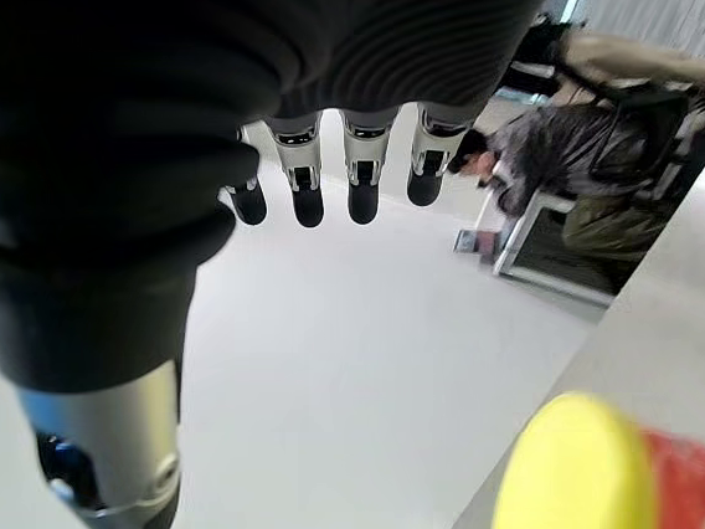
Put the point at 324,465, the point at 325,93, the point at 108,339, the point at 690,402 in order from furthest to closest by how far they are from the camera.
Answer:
the point at 324,465, the point at 690,402, the point at 325,93, the point at 108,339

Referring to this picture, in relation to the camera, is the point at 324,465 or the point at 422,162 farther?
the point at 324,465

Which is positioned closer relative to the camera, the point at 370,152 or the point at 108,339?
the point at 108,339

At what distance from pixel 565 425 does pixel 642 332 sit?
1.457 feet

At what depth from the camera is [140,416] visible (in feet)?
0.214

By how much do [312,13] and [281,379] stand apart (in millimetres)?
1109

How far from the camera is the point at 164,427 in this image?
2.78 inches

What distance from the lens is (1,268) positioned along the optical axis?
0.047 meters

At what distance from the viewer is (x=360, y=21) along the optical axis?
0.063m

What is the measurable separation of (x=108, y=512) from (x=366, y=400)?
1081 millimetres

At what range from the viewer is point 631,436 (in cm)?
15.2

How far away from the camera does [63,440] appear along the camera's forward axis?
2.41 inches

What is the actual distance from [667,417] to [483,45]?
1.584 feet

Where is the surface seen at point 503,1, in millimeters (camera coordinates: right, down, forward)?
(24, -42, 65)

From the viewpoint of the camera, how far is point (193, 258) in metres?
0.059

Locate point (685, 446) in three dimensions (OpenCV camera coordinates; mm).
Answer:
(138, 76, 166)

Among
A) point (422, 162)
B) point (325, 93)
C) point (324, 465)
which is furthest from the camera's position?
point (324, 465)

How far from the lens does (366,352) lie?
122.6 centimetres

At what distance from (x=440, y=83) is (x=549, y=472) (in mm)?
159

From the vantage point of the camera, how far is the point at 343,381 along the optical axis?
1122 mm

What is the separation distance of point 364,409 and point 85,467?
107.1cm

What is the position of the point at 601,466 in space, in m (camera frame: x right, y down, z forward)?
(0.092, 0.075, 0.148)

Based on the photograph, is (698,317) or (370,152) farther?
(698,317)
